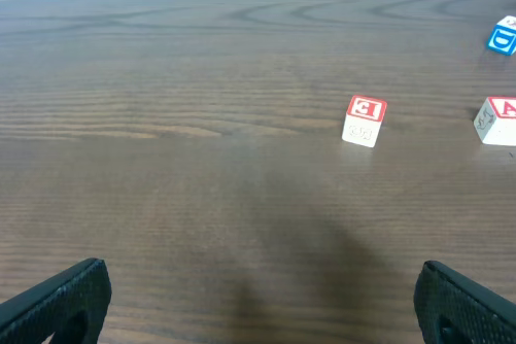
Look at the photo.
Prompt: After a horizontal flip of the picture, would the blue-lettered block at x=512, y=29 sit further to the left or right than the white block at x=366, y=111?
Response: left

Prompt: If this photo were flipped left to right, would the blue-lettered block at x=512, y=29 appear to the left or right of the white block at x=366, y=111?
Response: left

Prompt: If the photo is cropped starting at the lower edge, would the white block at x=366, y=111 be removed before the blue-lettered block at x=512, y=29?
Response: yes

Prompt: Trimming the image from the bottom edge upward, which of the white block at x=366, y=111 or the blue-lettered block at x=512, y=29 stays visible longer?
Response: the blue-lettered block

